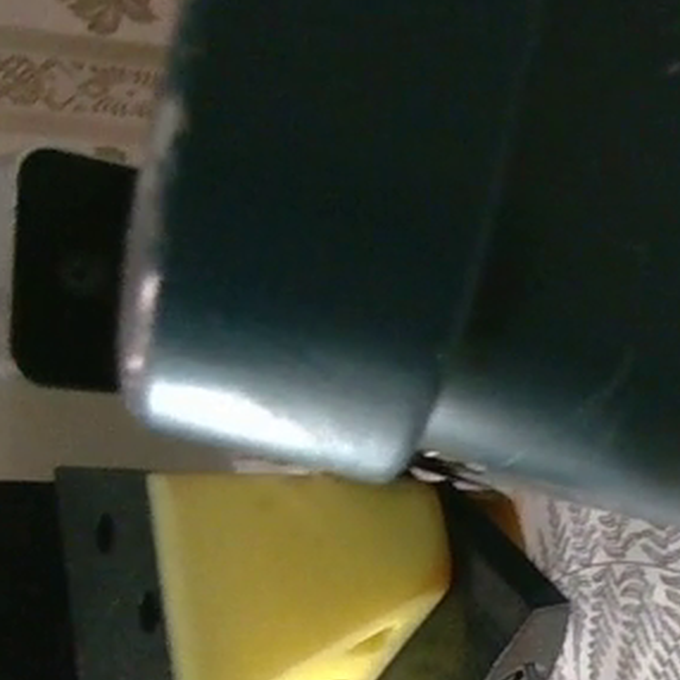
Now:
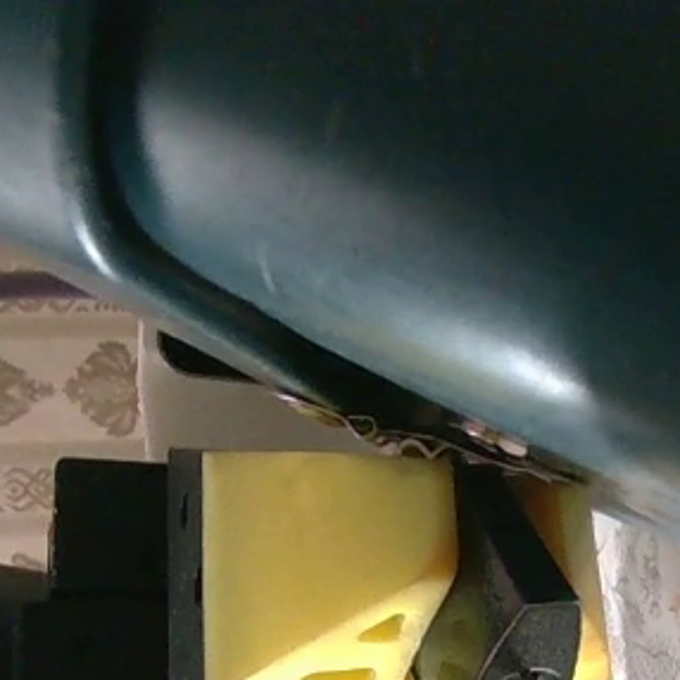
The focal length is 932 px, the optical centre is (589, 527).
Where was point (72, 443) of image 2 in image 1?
out of view
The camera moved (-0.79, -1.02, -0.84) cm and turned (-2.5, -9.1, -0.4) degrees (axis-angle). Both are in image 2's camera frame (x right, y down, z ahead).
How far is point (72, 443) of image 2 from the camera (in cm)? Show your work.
Same point in image 1: out of view, so can't triangulate
Estimated depth ≈ 67.0 cm
